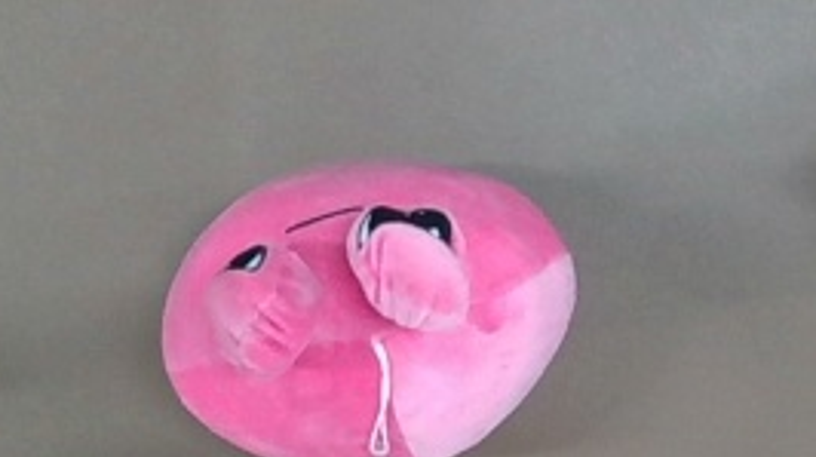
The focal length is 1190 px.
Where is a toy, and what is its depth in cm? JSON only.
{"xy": [363, 314], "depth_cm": 47.6}
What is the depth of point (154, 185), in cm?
62.6
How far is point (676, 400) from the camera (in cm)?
63.6
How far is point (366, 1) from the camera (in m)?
0.624
